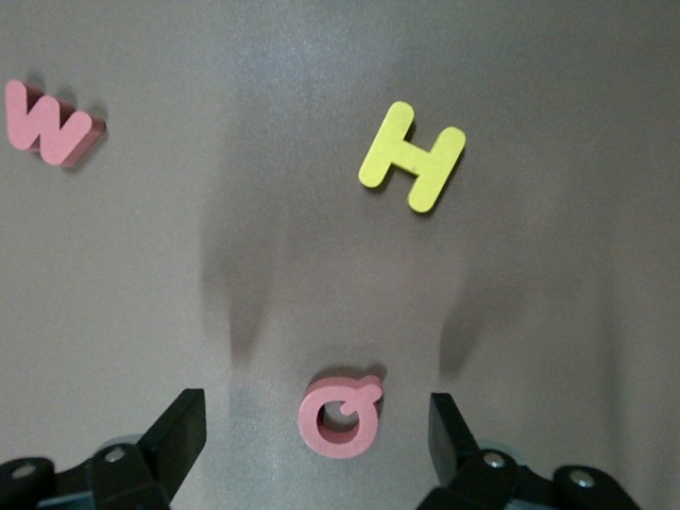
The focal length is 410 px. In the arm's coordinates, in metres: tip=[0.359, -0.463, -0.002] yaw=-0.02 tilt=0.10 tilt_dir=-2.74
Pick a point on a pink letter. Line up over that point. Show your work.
Pink letter: at (342, 418)
Going straight down, the gripper lands at: (317, 414)
Error right in the image: about 0.009 m
Error up in the image: about -0.005 m
Image right, in the arm's axes = (cos(yaw), sin(yaw)) = (cos(-0.02), sin(-0.02)) = (1.000, -0.020)
Image up, in the arm's axes = (-sin(yaw), cos(yaw)) = (0.020, 1.000)
Move = error right * image right + error up * image up = 0.009 * (1.000, -0.020) + (-0.005) * (0.020, 1.000) = (0.009, -0.005) m
Target = tip + move = (0.359, -0.463) + (0.009, -0.005) = (0.368, -0.468) m
Distance to move = sqrt(0.009^2 + (-0.005)^2) = 0.010 m
Lined up before the move (within 0.02 m)? 0.010 < 0.02, so yes
